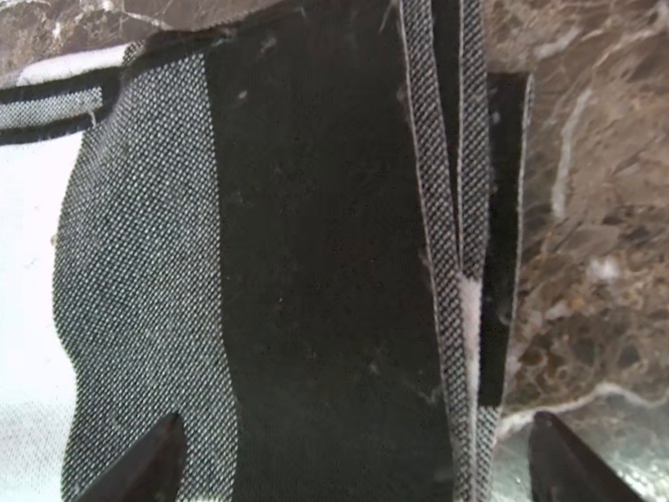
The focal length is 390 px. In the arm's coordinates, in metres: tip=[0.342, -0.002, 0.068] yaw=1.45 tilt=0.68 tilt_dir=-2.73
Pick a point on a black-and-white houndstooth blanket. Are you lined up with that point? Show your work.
Black-and-white houndstooth blanket: pixel (232, 249)
Where the gripper would land, going straight down: (390, 400)
Offset right in the image ~ -0.059 m
Offset up in the image ~ 0.043 m
Image right, in the arm's axes = (cos(yaw), sin(yaw)) = (cos(1.45), sin(1.45)) = (0.121, 0.993)
Image up, in the arm's axes = (-sin(yaw), cos(yaw)) = (-0.993, 0.121)
Move = offset right * image right + offset up * image up = -0.059 * (0.121, 0.993) + 0.043 * (-0.993, 0.121) = (-0.050, -0.053) m
New position = tip + move = (0.342, -0.002) + (-0.050, -0.053) = (0.292, -0.055) m
Length of the move = sqrt((-0.050)**2 + (-0.053)**2) = 0.073 m
Lined up (within 0.02 m)? 0.073 >= 0.02, so no
